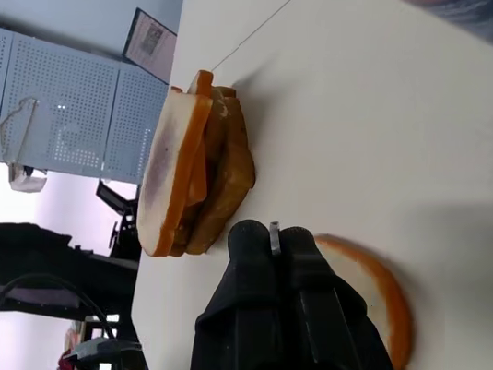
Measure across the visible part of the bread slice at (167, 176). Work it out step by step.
Real size ≈ 13.3 cm
Endpoints: (148, 253), (189, 94)
Size in pixels = √((189 − 148)² + (253 − 94)²) = 164 px
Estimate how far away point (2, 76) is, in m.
1.318
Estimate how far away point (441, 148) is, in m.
0.128
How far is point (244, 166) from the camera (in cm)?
26.9
